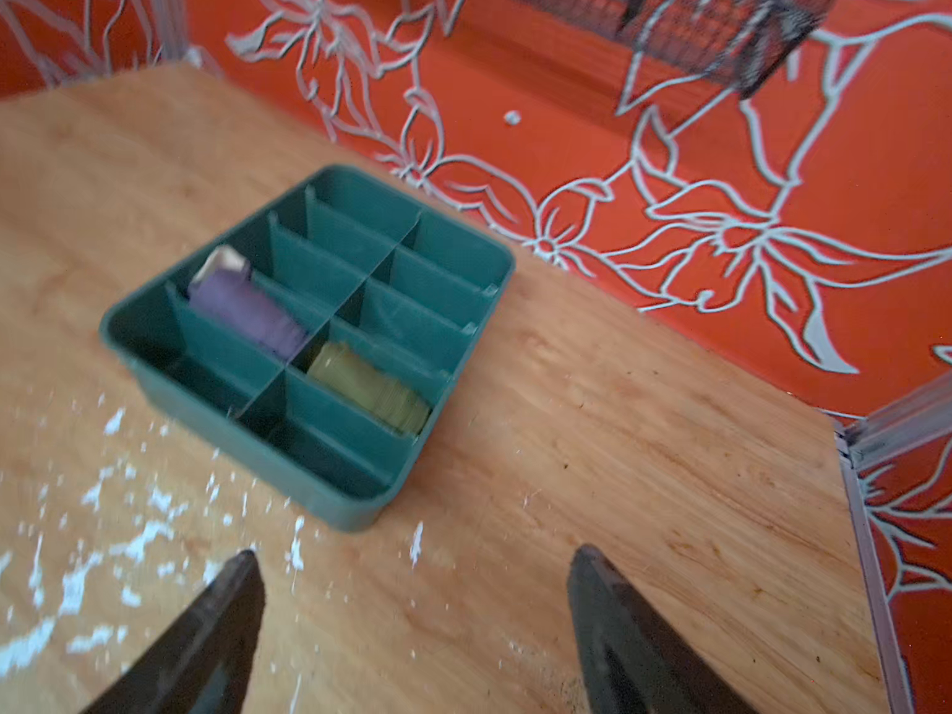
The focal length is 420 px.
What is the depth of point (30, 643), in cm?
24.3
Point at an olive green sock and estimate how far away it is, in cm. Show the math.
Location: (370, 390)
Edge pixels: (317, 353), (426, 423)
Apparent size = √((426 − 317)² + (423 − 353)²) = 130 px
Physical size ≈ 10.4 cm
Depth = focal length × physical size ÷ apparent size = 420 × 10.4 ÷ 130 = 33.6 cm
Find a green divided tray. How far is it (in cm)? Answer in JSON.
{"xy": [237, 440], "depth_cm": 29.0}
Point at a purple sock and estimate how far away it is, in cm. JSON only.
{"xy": [248, 309], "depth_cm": 35.6}
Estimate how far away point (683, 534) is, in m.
0.377
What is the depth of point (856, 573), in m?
0.392
